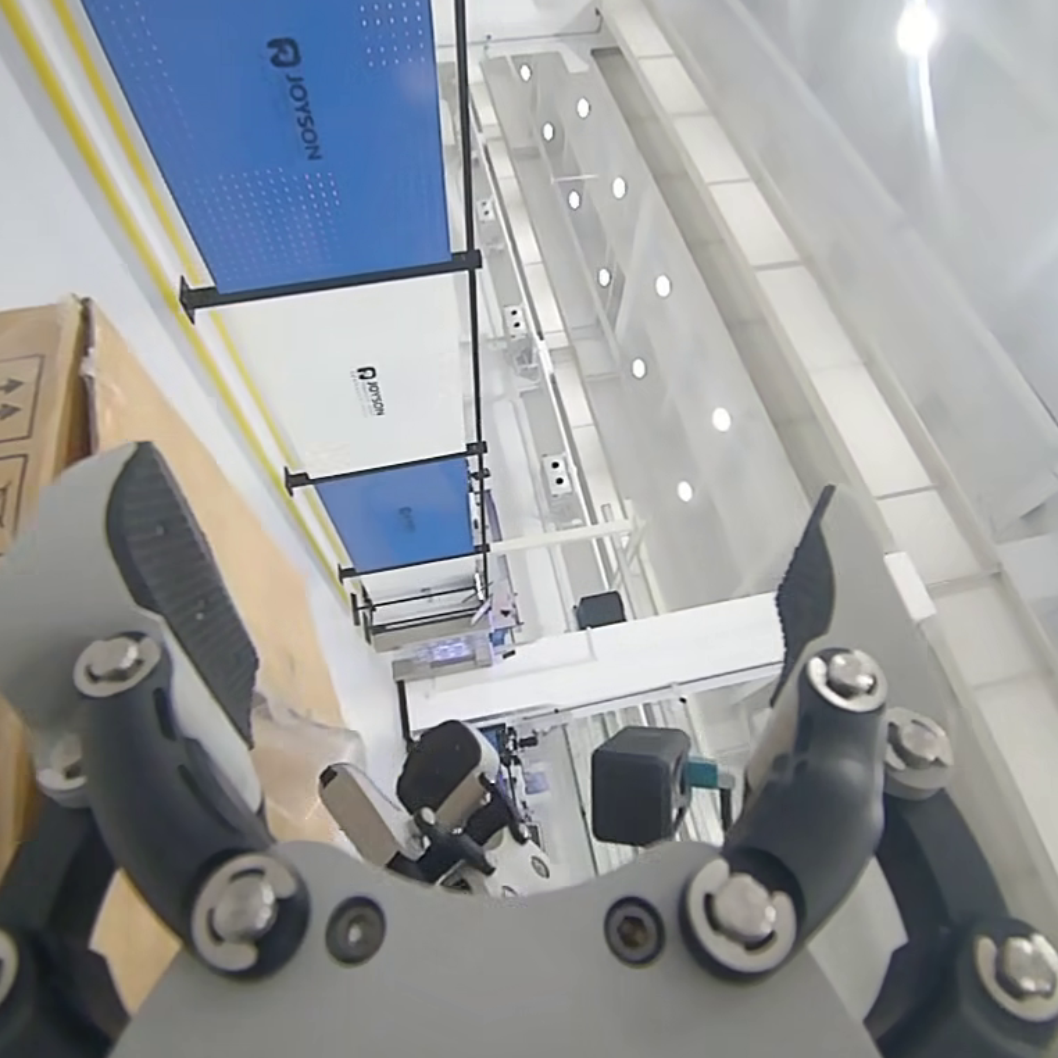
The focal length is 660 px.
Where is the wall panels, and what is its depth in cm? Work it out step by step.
Position in the image: (247, 9)
Endpoints: (112, 65), (431, 30)
Apparent size = sqrt((431 - 112)^2 + (65 - 30)^2) = 321 px
Physical size: about 91.6 cm
Distance from the camera = focal length * physical size / apparent size = 660 * 91.6 / 321 = 188.3 cm
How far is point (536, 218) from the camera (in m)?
9.159
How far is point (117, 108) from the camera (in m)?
1.969
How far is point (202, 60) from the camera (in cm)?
185.8
